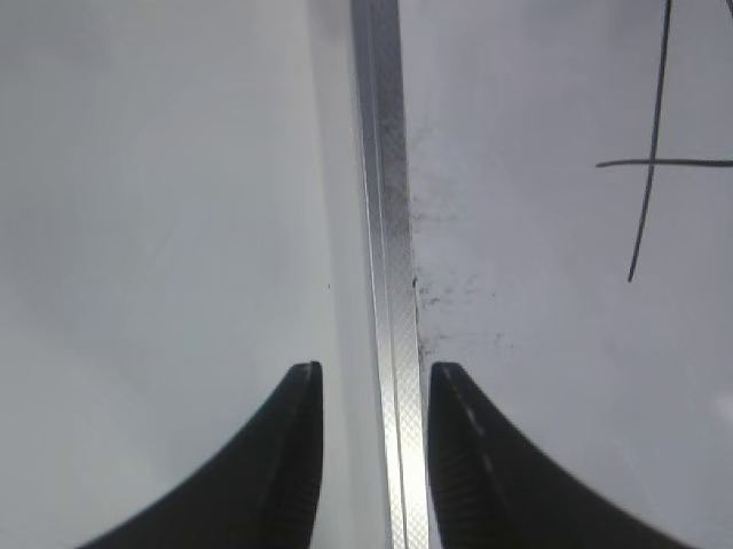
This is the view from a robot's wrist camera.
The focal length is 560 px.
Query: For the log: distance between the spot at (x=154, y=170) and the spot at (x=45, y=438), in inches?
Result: Roughly 5.0 inches in a straight line.
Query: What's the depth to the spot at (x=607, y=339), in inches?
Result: Its depth is about 9.1 inches.
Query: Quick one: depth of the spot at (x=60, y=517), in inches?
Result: I'd estimate 10.0 inches.
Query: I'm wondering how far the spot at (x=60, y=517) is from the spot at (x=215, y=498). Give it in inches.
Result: 9.2 inches
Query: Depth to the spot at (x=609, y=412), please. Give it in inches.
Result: Roughly 9.4 inches.
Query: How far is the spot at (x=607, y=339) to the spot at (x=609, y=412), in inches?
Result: I get 1.3 inches.
